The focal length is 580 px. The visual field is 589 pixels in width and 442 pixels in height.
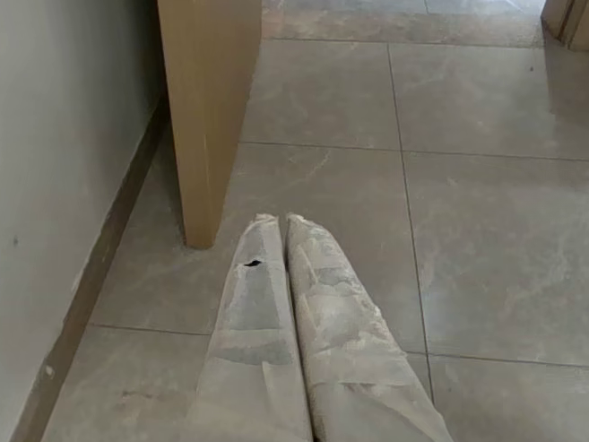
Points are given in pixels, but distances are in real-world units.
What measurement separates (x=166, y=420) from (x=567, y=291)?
76.4 centimetres

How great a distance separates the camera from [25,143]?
766 mm

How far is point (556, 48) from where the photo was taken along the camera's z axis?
6.291ft

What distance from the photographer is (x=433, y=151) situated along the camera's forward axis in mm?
1457

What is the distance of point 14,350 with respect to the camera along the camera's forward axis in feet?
2.484

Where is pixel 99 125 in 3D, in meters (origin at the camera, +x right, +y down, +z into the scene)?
(-0.360, -0.173, 1.049)

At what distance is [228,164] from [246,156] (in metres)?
0.121

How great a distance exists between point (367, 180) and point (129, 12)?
2.051 ft

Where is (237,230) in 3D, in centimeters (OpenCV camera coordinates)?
(-12.2, 2.3, 119.6)

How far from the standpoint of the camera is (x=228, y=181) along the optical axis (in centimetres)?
131.7

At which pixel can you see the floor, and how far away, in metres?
(517, 248), 1.207 metres

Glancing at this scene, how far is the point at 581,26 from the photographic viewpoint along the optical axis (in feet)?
6.113

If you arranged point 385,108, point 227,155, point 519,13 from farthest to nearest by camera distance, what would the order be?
point 519,13 → point 385,108 → point 227,155

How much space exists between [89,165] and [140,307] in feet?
0.887

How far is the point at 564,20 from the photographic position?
6.301 feet

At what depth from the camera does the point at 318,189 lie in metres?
1.321

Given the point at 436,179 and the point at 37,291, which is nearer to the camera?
the point at 37,291

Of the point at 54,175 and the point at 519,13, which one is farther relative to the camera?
the point at 519,13
